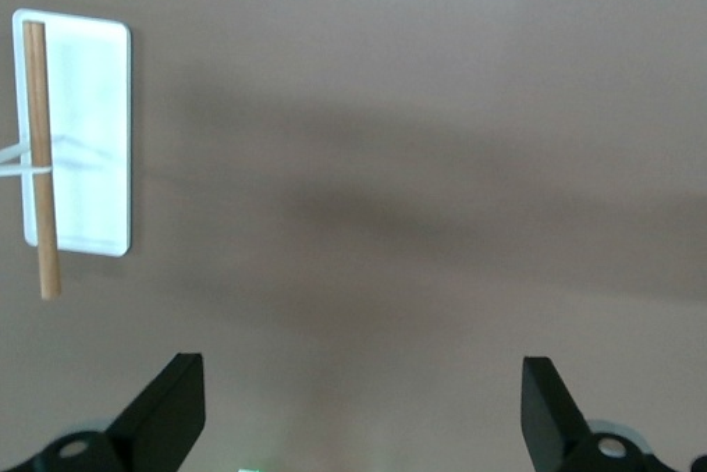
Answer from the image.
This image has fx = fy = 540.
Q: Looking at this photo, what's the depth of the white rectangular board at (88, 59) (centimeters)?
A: 51.1
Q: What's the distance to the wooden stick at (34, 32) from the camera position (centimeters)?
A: 40.6
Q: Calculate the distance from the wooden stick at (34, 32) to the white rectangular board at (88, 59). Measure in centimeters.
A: 10.6
